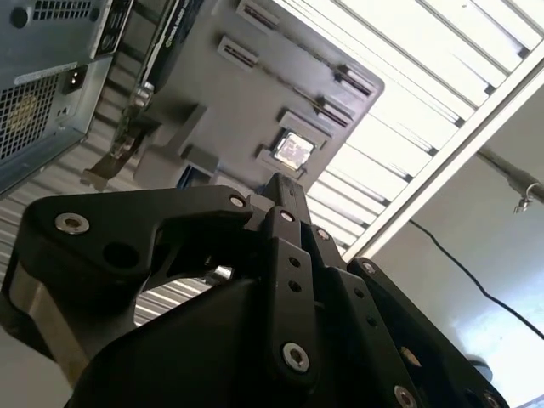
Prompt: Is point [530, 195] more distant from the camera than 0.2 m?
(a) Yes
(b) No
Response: (a) Yes

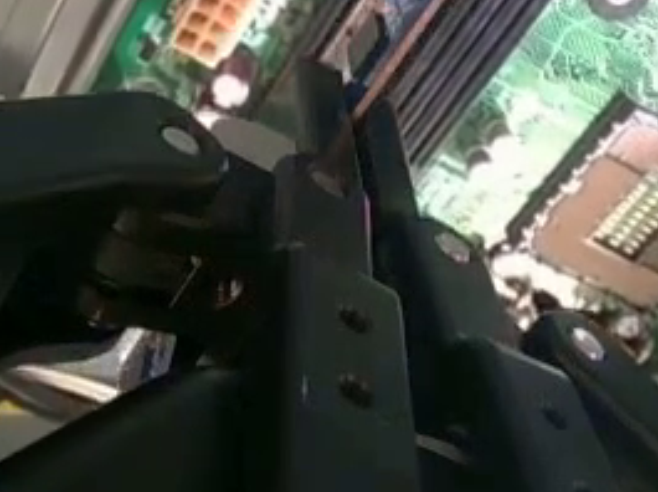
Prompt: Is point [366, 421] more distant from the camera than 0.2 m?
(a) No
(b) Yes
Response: (a) No

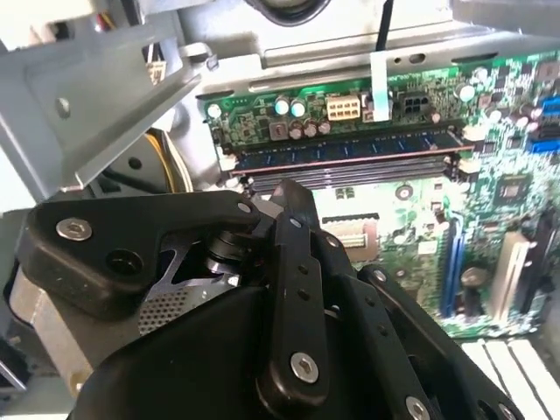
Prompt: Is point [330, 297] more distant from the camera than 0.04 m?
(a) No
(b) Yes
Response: (b) Yes

